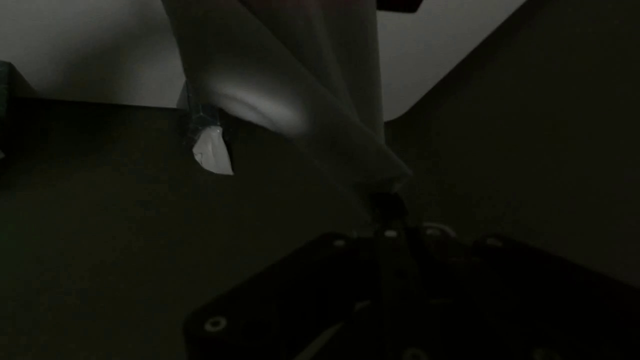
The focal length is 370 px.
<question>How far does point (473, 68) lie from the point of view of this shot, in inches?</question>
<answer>46.5</answer>
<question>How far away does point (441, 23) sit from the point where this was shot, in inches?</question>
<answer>39.4</answer>
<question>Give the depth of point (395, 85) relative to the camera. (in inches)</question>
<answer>47.9</answer>
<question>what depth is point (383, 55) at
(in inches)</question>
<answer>41.4</answer>
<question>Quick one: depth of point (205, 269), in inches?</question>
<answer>32.7</answer>
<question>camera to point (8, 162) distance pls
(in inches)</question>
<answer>29.2</answer>
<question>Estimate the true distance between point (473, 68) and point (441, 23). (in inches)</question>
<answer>10.0</answer>
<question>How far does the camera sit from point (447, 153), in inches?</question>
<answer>48.9</answer>
